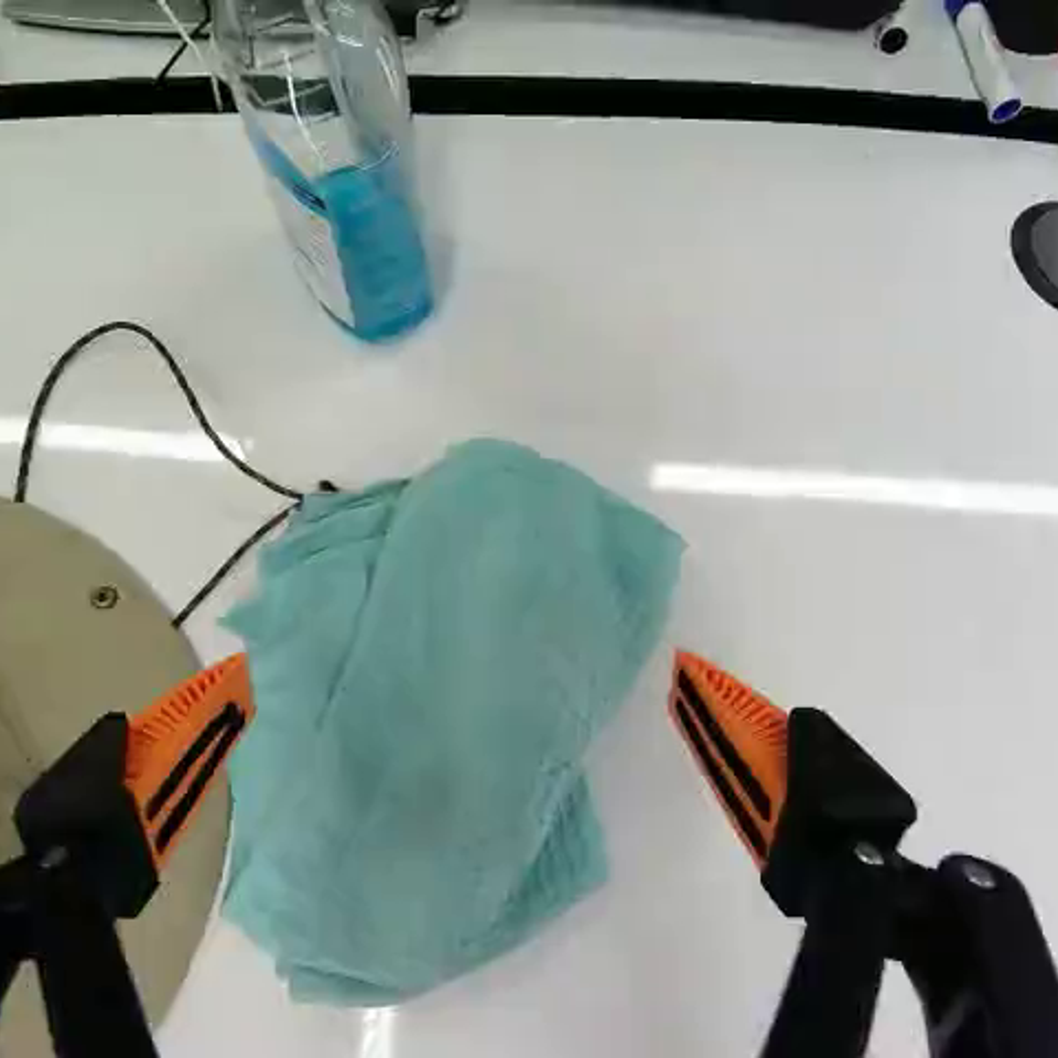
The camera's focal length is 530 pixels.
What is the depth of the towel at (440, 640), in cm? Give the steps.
True span ≈ 26.1 cm
Edges: (351, 1003), (490, 440)
Span in pixels = √((490 - 351)² + (1003 - 440)²) = 580 px
Depth = focal length × true span / span in pixels = 530 × 26.1 / 580 = 23.9 cm
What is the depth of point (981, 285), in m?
0.311
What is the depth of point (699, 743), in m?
0.158
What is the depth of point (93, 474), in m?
0.295
